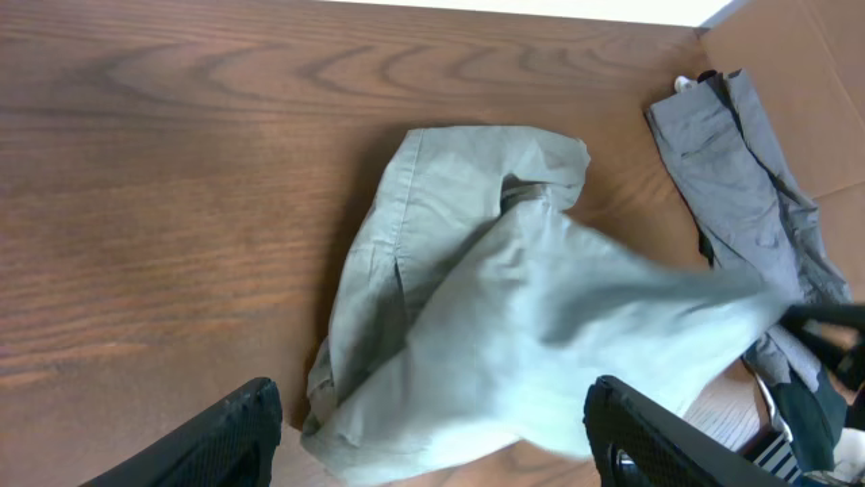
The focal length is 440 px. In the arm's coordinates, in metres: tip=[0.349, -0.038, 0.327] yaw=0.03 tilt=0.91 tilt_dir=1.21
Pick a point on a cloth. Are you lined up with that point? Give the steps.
Cloth: at (457, 250)
Going straight down, the gripper lands at: (262, 404)
Error right in the image ≈ 0.151 m
Error up in the image ≈ 0.143 m
Image right, in the arm's axes = (cos(yaw), sin(yaw)) = (cos(0.03), sin(0.03)) = (1.000, 0.030)
Image up, in the arm's axes = (-sin(yaw), cos(yaw)) = (-0.030, 1.000)
Move = error right × image right + error up × image up = 0.151 × (1.000, 0.030) + 0.143 × (-0.030, 1.000) = (0.147, 0.148) m
New position = tip + move = (0.349, -0.038) + (0.147, 0.148) = (0.496, 0.110) m
Distance to move = √(0.147² + 0.148²) = 0.209 m
Lined up (within 0.02 m)? 0.209 ≥ 0.02, so no
